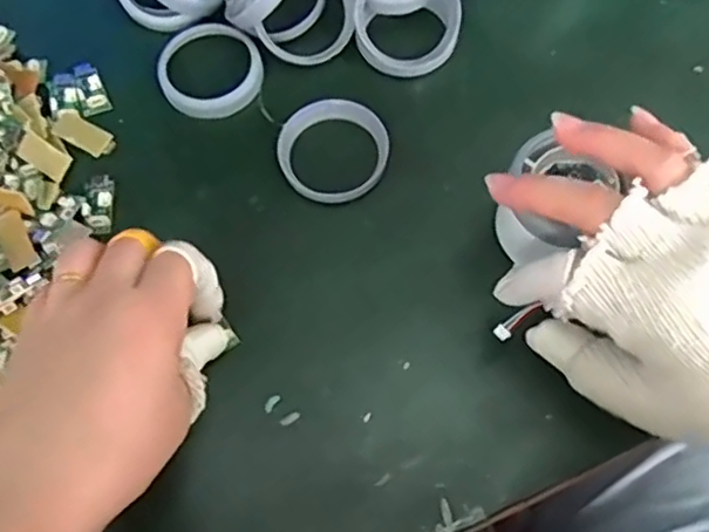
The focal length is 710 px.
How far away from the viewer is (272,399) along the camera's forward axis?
1.119 feet

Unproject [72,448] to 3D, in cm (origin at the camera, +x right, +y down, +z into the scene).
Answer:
(-9.9, 6.4, 24.8)

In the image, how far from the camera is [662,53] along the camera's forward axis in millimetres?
404

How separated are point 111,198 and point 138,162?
28 mm

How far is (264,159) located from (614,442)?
0.23 m

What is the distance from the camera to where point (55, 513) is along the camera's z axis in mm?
239

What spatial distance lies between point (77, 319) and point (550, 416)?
0.21 metres

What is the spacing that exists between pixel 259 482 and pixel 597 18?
0.33m

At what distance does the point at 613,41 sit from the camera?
16.33 inches

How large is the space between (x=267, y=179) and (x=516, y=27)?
6.92 inches

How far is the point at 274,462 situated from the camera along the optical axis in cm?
32.7

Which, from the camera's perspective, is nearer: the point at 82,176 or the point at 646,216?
the point at 646,216

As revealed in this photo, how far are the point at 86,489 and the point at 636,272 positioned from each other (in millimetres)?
216

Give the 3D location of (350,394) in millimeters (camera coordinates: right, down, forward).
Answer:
(-2, 62, 341)

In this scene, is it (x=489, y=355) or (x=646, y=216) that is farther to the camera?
(x=489, y=355)

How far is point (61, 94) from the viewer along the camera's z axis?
405mm

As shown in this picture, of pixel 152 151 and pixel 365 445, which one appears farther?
pixel 152 151

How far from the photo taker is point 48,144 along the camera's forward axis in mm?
388

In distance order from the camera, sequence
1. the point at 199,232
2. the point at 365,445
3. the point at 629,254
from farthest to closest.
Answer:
1. the point at 199,232
2. the point at 365,445
3. the point at 629,254

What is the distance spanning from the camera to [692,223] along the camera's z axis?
0.28 meters

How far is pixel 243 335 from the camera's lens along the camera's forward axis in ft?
1.16

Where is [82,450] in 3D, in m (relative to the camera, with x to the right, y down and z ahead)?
(-0.096, 0.065, 0.251)

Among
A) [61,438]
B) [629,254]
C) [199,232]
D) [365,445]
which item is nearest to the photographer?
[61,438]
